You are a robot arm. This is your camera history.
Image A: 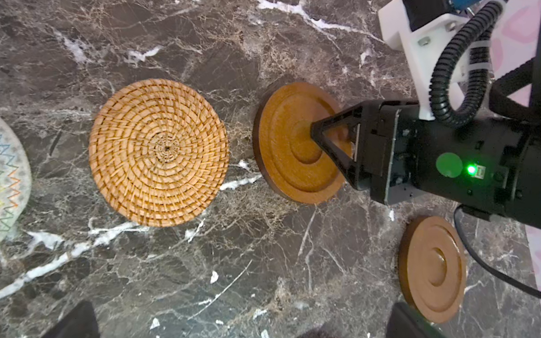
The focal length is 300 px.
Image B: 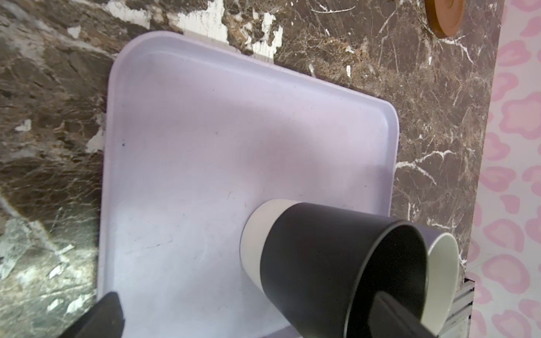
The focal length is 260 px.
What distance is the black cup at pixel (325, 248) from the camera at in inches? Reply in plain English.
That's 5.9 in.

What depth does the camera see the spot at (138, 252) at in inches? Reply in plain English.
Close to 6.2 in.

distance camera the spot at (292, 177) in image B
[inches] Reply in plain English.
That's 9.3 in.

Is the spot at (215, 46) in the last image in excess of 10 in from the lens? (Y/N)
N

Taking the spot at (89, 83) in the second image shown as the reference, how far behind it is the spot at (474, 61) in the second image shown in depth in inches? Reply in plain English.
It's 14.5 in farther away.

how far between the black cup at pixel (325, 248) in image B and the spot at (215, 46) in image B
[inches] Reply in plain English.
About 5.6 in apart.

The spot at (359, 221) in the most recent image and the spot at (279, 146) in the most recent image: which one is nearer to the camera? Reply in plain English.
The spot at (359, 221) in the most recent image, by the look of it.

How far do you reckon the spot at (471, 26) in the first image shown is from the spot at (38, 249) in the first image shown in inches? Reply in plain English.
Estimated: 11.6 in.

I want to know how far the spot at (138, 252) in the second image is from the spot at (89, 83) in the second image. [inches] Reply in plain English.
The distance is about 3.9 in.

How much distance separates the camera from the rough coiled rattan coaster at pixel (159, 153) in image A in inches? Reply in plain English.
Somewhere near 8.8 in.

